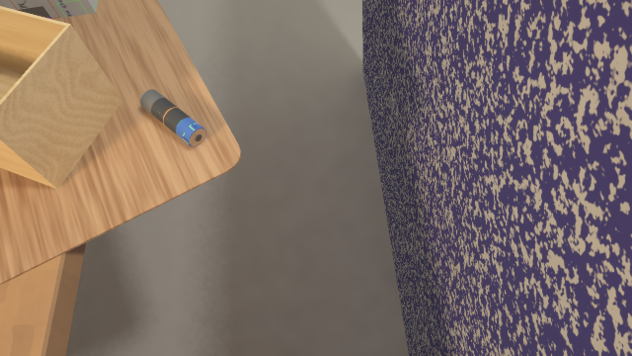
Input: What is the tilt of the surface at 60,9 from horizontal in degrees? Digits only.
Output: 90
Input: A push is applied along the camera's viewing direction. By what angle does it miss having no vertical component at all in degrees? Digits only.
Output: 60
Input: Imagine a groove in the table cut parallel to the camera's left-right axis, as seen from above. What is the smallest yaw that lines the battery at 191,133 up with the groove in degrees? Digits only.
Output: 42
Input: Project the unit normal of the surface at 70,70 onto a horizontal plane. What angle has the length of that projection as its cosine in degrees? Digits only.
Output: 0
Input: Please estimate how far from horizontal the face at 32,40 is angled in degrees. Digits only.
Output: 90
